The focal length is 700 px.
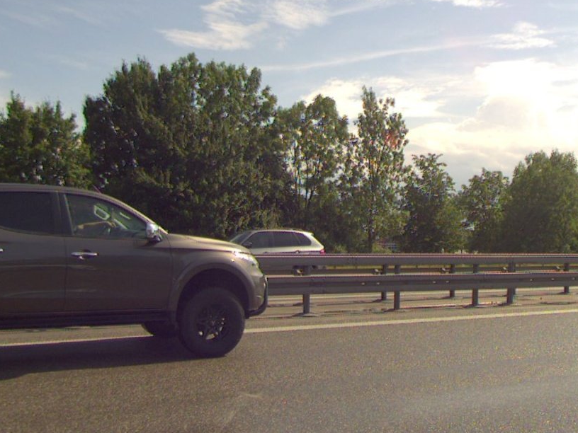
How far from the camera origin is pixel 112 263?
293 inches

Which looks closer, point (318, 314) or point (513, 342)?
point (513, 342)

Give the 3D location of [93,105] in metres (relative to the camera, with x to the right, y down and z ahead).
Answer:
(-11.39, -6.20, 41.12)

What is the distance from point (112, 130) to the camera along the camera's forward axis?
3901cm

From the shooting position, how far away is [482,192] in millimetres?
63288

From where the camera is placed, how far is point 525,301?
14090mm

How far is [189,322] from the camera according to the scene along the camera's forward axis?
7.87 m

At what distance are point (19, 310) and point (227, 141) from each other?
32270 millimetres

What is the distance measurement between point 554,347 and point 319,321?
3.51 meters

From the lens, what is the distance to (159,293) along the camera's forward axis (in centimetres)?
763

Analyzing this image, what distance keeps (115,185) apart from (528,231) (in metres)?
31.2

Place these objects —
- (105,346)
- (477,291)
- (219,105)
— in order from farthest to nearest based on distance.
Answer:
(219,105), (477,291), (105,346)

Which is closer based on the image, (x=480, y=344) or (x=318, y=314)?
(x=480, y=344)

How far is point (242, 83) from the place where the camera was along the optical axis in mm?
42846

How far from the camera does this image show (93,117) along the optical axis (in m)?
40.7

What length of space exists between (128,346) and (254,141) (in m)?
33.7

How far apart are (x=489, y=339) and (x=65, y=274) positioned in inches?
218

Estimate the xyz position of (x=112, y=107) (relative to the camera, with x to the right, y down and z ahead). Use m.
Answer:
(-10.10, -6.01, 40.33)

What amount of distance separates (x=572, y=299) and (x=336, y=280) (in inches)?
219

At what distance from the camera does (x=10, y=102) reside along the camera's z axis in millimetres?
34517

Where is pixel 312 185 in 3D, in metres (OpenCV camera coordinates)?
(1.50, -1.82, 42.82)

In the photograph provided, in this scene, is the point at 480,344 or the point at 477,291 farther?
the point at 477,291

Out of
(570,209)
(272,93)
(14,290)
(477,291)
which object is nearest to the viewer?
(14,290)
